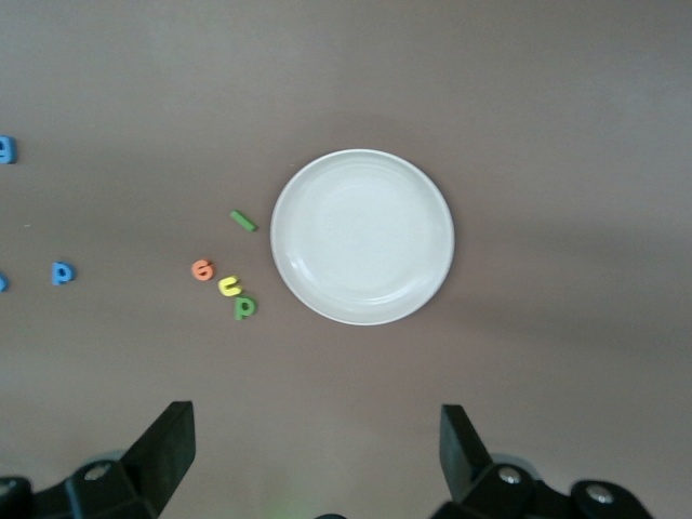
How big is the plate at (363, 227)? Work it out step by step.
True size ≈ 19.9 cm
Edge pixels: (270, 237), (453, 237)
Size in the image = 453 - 270 = 183 px
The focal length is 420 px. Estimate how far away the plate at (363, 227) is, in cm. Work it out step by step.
Depth = focal length * true size / size in the image = 420 * 19.9 / 183 = 45.7 cm
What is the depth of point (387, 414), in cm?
55.0
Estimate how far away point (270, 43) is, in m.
0.430
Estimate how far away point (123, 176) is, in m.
0.502
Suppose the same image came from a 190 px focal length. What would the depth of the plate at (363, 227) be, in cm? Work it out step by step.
Depth = focal length * true size / size in the image = 190 * 19.9 / 183 = 20.7 cm
